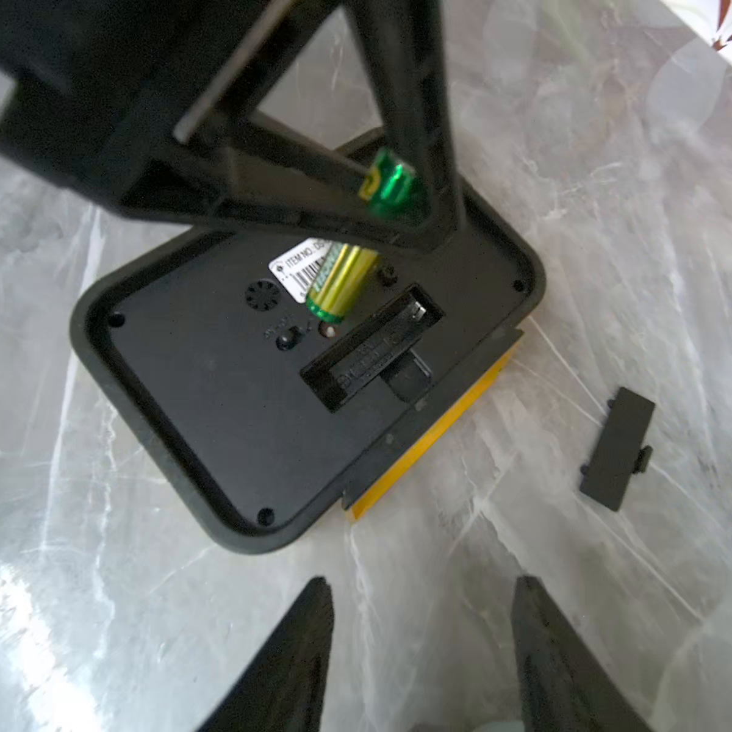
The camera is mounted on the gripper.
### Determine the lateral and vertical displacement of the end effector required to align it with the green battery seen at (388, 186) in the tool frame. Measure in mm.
left by 9 millimeters; up by 79 millimeters

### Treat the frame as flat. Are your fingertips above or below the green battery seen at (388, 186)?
below

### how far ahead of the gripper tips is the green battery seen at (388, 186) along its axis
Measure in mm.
49 millimeters

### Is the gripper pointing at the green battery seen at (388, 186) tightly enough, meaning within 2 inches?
no

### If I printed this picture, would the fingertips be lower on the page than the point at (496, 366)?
yes

